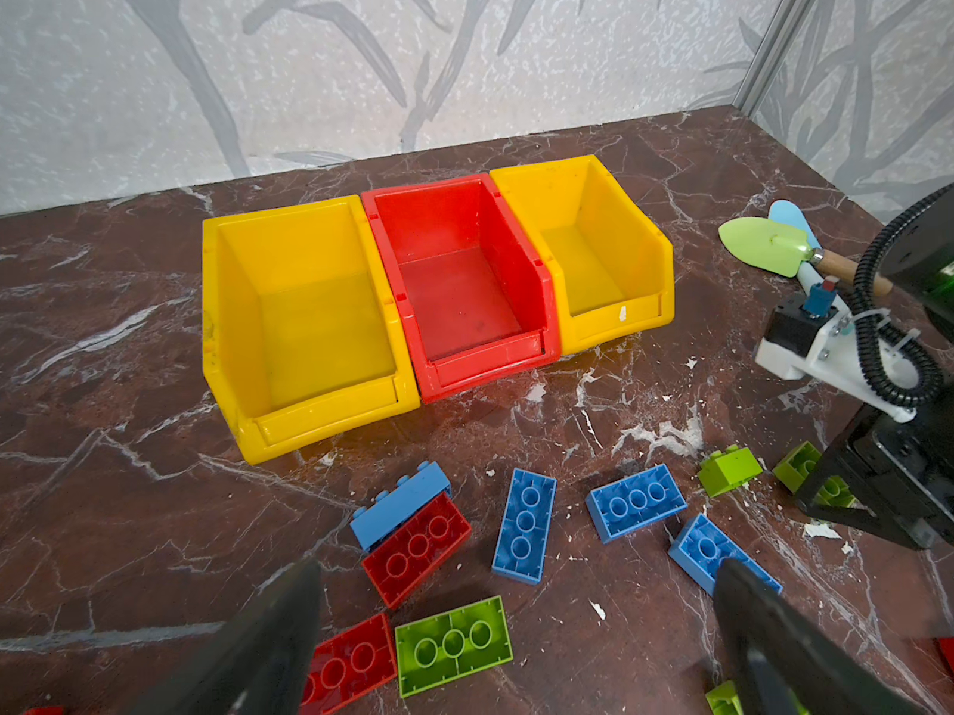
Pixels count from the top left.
[request] Is the gripper opening of 60mm too narrow to fit around the red lego seen at (418, 549)? Answer yes or no.
[reply] no
[request] To move the green lego seen at (454, 644) onto the spot where the red lego seen at (418, 549) is, which way and how far in camera left/right, up/down and forward/back? Give it in millimeters. Count right and up and forward as positive.
[reply] (-28, 40, 28)
